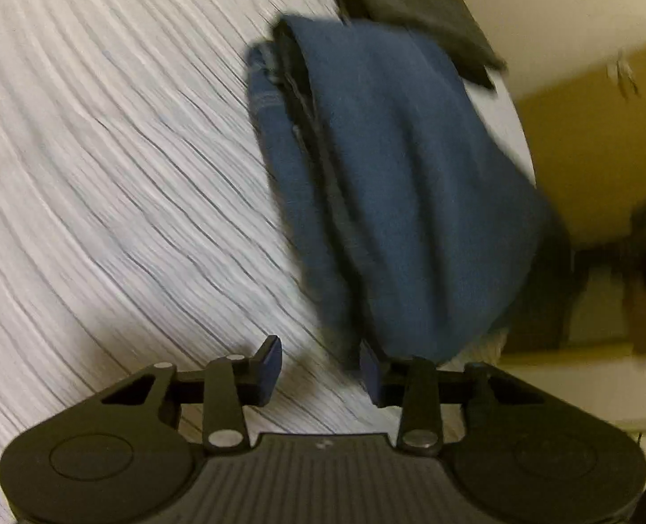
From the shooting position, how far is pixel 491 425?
6.0 cm

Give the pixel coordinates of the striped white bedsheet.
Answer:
(107, 156)

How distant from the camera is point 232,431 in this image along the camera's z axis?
63 mm

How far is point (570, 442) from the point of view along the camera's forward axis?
4.9cm

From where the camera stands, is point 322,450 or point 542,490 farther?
point 322,450

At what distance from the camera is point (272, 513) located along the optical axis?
0.141ft

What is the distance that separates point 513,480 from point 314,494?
0.037 m

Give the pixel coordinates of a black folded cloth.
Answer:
(419, 14)

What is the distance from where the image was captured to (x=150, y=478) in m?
0.046

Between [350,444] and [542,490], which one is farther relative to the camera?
[350,444]

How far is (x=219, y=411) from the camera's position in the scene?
7.0 cm

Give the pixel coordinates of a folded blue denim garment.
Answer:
(397,179)

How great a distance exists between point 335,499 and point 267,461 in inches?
0.63

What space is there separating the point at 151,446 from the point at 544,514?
7.4 centimetres

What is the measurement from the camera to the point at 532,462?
0.047 metres

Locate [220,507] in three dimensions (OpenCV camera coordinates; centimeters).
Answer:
(-1.8, 4.1, 4.3)

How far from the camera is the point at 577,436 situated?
5.0 centimetres

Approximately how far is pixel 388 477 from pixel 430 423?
0.020 metres

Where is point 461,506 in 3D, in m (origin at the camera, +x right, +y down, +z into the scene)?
(0.023, 0.041, 0.042)
